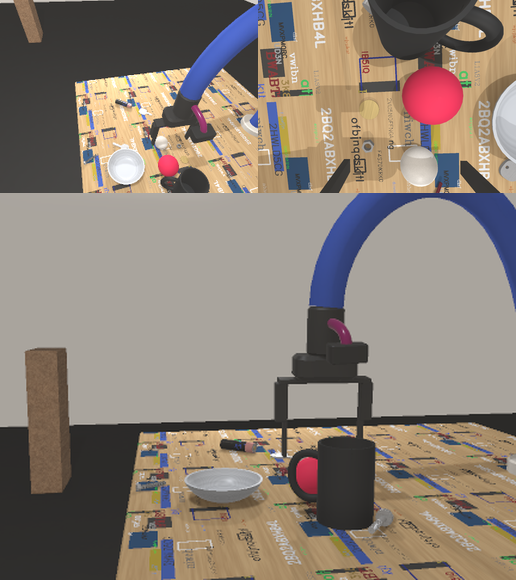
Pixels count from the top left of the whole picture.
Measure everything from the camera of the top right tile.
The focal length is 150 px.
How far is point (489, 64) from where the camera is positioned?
16.9cm

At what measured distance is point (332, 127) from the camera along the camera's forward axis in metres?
0.184

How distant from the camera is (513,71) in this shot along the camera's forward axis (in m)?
0.168

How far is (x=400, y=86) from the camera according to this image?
6.91 inches

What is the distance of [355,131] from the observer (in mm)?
183

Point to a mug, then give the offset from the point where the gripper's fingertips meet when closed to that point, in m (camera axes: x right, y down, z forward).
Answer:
(428, 16), offset (0.030, -0.152, 0.024)

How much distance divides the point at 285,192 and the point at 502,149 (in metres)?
0.264

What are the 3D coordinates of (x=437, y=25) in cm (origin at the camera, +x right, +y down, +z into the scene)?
(5.2, -7.3, 15.3)

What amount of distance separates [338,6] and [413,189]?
23.8 cm

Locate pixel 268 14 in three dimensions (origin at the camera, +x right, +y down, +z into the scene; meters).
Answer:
(-0.139, -0.097, 0.175)

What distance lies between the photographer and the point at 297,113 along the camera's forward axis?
184 mm

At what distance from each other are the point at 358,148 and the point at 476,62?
17.3cm

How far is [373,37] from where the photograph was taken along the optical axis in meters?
0.172

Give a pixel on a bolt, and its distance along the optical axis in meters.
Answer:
(439, 187), 0.180 meters

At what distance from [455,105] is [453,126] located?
0.064 m

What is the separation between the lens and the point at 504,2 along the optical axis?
16.2cm

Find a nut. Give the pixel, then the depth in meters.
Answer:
(366,149), 0.180 meters

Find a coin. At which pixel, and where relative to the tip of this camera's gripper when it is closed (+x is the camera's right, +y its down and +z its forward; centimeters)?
(369, 109), offset (-3.7, -4.9, 3.8)

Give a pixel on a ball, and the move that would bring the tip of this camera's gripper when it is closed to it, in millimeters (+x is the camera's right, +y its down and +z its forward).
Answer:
(418, 166), offset (15, 3, 4)
